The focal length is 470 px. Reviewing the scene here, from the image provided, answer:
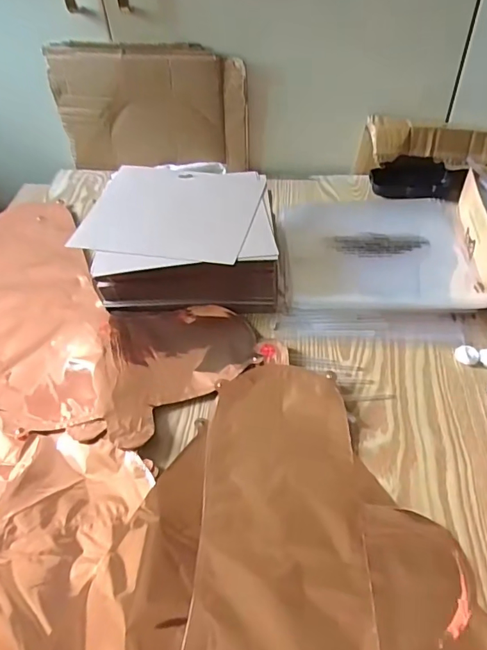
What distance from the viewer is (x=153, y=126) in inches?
28.66

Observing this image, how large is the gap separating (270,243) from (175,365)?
16.5 cm

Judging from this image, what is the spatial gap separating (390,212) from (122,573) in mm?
542

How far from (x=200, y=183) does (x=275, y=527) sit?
418 millimetres

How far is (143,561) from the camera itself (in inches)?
14.14

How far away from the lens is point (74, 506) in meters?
0.390

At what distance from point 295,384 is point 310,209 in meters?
0.308

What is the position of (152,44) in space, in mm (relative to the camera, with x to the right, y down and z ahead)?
(-123, -377, 633)

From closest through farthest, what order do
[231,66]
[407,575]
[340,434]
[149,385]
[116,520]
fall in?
[407,575] < [116,520] < [340,434] < [149,385] < [231,66]

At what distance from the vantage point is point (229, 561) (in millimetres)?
354

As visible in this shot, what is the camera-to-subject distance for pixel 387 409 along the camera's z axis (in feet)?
1.452

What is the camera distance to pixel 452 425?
42.8cm

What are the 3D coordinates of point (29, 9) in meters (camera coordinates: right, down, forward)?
(-0.457, -0.671, 1.003)

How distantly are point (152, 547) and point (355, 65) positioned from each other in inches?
27.05

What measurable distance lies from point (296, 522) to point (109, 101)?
2.051 ft

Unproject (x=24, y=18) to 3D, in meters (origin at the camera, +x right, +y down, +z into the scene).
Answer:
(-0.467, -0.653, 1.002)

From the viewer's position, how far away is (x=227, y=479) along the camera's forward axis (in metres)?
0.401

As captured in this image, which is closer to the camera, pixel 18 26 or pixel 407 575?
pixel 407 575

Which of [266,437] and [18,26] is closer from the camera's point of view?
[266,437]

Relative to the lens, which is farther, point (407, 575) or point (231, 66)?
point (231, 66)

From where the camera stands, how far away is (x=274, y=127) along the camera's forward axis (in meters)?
0.708

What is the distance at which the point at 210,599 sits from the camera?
0.339 m

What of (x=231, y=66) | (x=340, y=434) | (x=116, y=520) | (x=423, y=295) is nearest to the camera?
(x=116, y=520)
